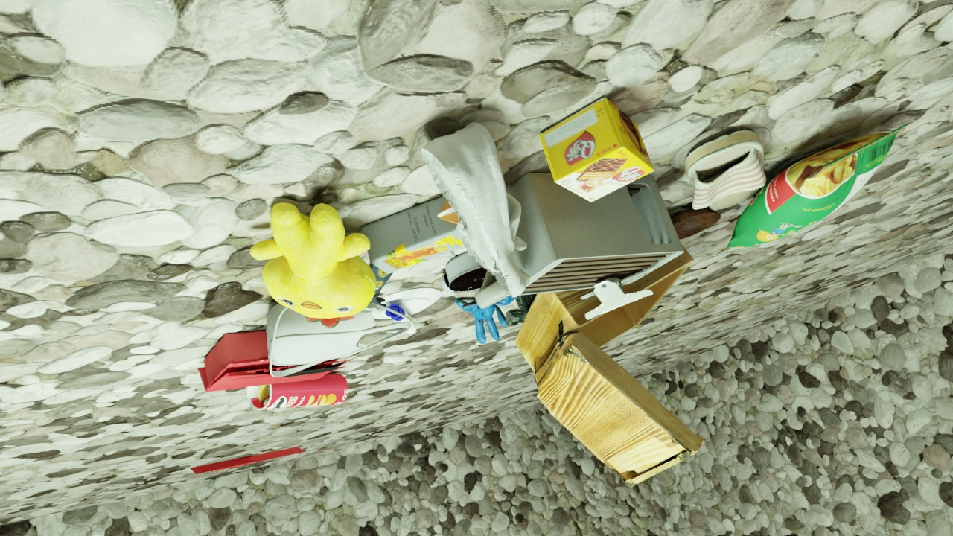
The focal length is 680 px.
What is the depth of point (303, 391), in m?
1.39
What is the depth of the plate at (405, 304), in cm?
116.7
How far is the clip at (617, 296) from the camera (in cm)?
94.5
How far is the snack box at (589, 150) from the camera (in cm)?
74.8
